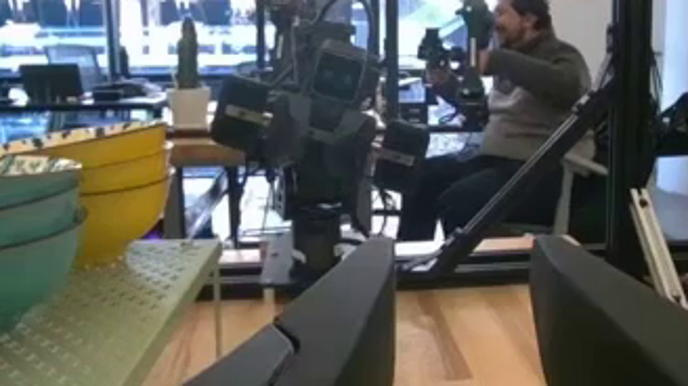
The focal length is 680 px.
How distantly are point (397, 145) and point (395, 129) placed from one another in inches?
0.61

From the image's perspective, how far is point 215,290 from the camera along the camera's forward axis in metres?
0.72

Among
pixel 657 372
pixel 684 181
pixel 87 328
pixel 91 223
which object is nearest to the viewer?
pixel 657 372

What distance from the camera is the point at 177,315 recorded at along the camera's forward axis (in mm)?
389

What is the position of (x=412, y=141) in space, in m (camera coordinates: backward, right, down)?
(-0.619, 0.064, -0.048)

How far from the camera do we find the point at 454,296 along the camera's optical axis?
29.97 inches

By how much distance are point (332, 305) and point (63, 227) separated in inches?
11.89

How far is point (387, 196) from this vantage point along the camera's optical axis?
666 mm

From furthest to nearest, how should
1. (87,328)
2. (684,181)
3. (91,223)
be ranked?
1. (684,181)
2. (91,223)
3. (87,328)

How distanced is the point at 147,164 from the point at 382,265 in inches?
15.27

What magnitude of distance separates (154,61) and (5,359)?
399.1 cm

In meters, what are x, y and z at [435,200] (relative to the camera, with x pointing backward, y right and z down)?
(-2.306, 0.315, 0.023)

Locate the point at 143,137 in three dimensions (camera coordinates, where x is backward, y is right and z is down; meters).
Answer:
(-0.452, -0.129, -0.037)

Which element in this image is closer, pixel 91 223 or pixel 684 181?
pixel 91 223

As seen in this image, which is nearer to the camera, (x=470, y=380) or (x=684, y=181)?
(x=470, y=380)

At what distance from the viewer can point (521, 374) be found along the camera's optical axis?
1.897 ft

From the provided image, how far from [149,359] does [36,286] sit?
0.07 metres

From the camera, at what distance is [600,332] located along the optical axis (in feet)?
0.25

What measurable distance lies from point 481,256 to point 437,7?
3376 mm

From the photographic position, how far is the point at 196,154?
196.3 cm

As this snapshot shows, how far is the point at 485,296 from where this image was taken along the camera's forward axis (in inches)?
29.80

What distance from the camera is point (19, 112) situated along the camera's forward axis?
3824mm

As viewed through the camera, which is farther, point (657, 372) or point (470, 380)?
point (470, 380)
